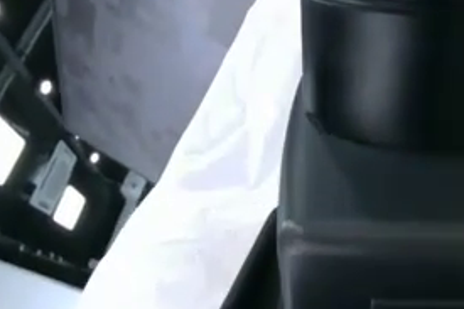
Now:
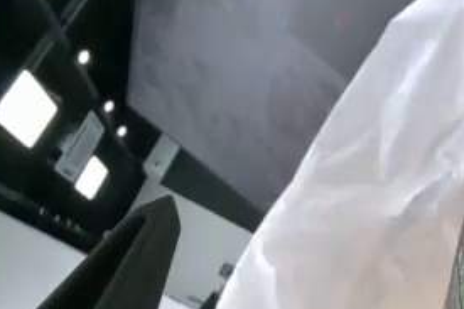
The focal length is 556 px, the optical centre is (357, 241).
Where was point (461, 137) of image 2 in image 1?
hidden
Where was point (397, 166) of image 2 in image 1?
[269, 163]
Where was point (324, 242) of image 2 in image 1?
[189, 255]
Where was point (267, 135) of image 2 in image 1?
hidden
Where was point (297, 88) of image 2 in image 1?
hidden
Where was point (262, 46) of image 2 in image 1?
[186, 54]
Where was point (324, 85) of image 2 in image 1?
hidden
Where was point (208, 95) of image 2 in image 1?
[143, 111]
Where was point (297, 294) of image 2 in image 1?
out of view
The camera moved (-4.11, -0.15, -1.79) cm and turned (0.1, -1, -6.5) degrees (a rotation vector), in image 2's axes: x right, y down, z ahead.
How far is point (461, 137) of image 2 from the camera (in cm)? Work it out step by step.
Match in image 1: hidden, so can't triangulate
Estimated depth ≈ 22.6 cm
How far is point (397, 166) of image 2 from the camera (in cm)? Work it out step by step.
Match in image 1: (269, 163)
Lens distortion: small
With the camera's turn undone = (269, 163) rotated by (-0.1, 1, 6.5) degrees = (288, 155)
Shift in x = 288 − 397 = -109 px
Pixels from centre = 288 − 357 = -69 px
Depth = (focal length × move right − pixels from centre × move ahead) ÷ shift = (556 × (-4.11) − (-69) × (-1.79)) ÷ (-109) = (-2285.16 − 123.51) ÷ (-109) = -2408.67 ÷ (-109) = 22.1 cm
